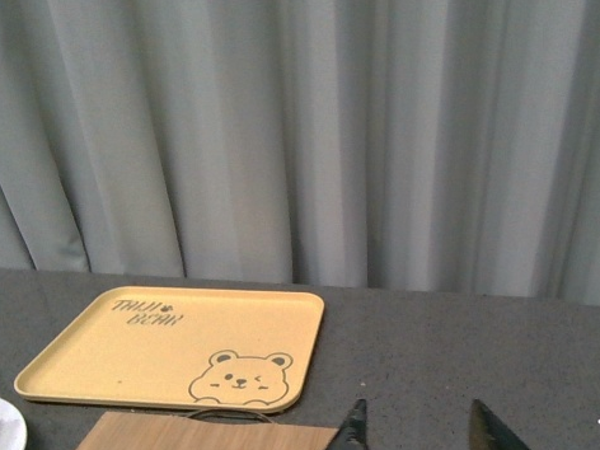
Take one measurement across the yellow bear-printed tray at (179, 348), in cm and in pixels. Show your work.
Real span: about 31.1 cm
Opposite edges: (53, 342), (311, 353)
Span in the image = sqrt((311 - 53)^2 + (353 - 342)^2) = 258 px
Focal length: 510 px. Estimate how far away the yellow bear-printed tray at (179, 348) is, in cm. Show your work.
Distance = focal length * real span / span in the image = 510 * 31.1 / 258 = 61.5 cm
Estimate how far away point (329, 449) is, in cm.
8.3
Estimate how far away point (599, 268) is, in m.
0.70
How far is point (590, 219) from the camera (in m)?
0.69
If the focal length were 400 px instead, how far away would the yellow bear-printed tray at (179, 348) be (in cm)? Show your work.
Distance = focal length * real span / span in the image = 400 * 31.1 / 258 = 48.2 cm
